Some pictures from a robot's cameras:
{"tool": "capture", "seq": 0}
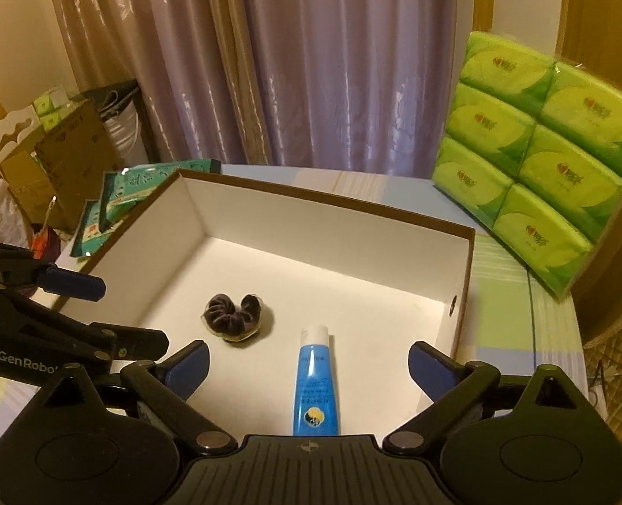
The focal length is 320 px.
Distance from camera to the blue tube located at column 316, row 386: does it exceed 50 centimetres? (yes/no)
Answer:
no
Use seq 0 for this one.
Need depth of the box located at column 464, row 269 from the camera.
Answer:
25.6 centimetres
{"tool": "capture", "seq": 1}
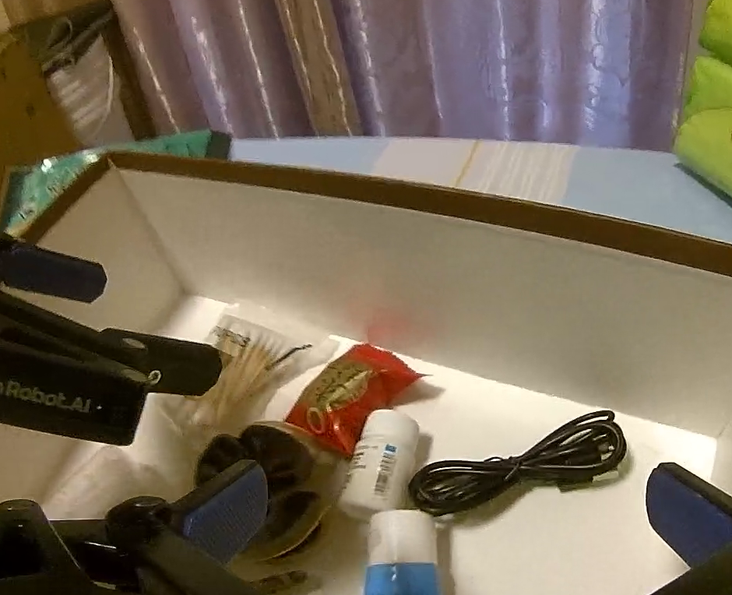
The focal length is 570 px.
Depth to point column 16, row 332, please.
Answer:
12.8 centimetres
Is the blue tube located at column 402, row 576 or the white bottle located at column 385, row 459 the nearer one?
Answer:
the blue tube
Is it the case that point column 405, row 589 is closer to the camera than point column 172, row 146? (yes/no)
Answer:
yes
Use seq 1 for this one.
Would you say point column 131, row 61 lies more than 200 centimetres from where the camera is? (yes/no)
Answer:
no
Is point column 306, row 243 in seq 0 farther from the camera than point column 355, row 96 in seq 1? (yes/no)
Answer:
no
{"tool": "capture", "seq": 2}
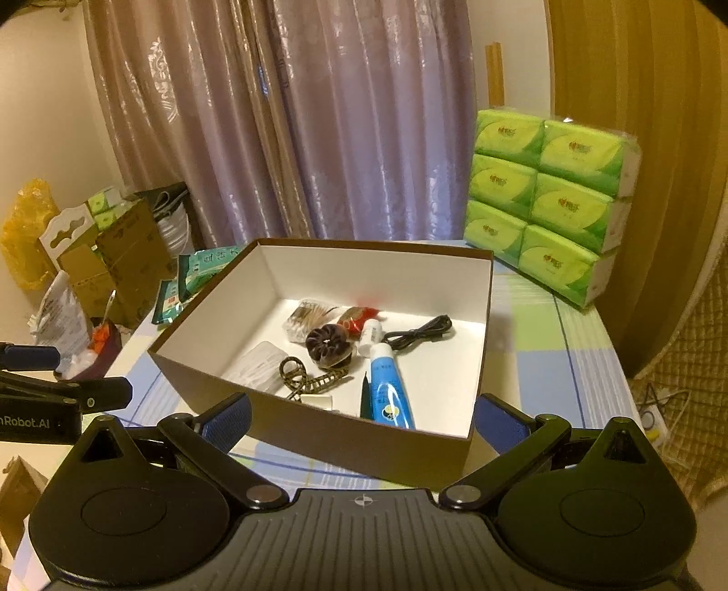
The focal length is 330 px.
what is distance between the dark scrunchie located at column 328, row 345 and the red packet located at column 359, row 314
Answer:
7.2 centimetres
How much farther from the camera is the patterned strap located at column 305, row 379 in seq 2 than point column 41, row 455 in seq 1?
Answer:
9.9 centimetres
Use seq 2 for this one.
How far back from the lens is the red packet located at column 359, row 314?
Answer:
46.4 centimetres
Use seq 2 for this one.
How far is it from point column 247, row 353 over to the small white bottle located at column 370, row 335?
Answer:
16.2 centimetres
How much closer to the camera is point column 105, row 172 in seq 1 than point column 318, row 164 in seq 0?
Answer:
123.3 centimetres
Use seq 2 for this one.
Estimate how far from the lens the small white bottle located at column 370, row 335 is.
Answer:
42.6 centimetres
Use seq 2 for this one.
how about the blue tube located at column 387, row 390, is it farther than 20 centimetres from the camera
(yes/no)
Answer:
yes
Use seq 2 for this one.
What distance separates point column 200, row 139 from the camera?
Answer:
132.5 centimetres
